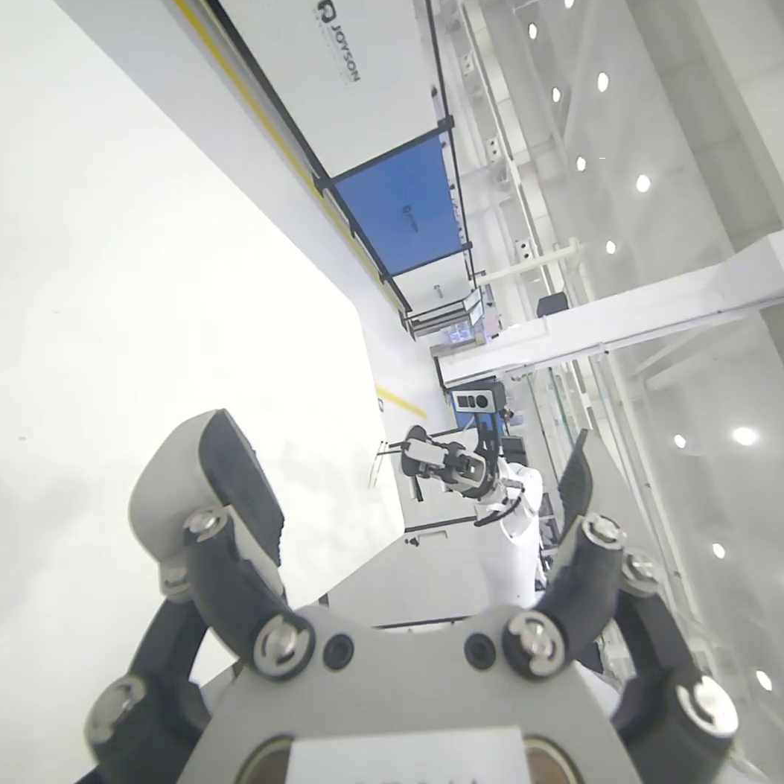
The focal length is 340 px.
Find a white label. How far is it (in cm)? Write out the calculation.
Location: (465, 755)
Edges: (290, 755), (525, 755)
Span in pixels = 525 - 290 = 235 px
True span ≈ 3.5 cm
Distance = focal length * true span / span in pixels = 340 * 3.5 / 235 = 5.1 cm
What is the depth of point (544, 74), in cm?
403.9
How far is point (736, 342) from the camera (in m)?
2.69
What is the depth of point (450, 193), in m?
2.52
